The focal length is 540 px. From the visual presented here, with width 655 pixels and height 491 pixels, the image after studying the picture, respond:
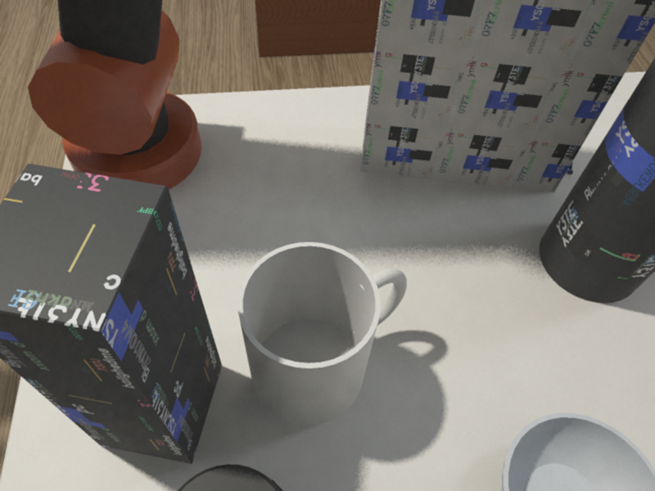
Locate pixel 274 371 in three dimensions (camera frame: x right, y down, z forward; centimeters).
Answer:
(-3.1, 7.3, 31.7)

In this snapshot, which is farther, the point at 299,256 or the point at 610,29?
the point at 610,29

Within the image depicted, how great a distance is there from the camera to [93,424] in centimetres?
32.5

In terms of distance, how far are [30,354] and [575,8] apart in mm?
392

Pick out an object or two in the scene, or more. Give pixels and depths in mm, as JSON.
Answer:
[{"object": "mug", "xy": [310, 326], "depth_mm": 429}, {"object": "box", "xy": [106, 309], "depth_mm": 205}]

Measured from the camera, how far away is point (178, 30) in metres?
1.768

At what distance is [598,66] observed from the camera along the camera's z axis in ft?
1.339

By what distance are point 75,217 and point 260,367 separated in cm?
14.8

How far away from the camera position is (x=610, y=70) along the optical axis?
1.344ft

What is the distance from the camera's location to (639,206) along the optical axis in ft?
1.197

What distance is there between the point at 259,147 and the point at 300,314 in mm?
199

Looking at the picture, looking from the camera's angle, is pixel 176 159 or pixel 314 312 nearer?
pixel 314 312

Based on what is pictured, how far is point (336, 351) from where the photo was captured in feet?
1.370

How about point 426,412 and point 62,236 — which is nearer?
point 62,236

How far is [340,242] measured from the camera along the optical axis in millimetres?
481

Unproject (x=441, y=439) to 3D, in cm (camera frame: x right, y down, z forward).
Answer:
(8.2, 13.8, 38.7)

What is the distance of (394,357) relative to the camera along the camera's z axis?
42.1 centimetres

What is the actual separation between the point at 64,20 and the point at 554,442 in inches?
17.89
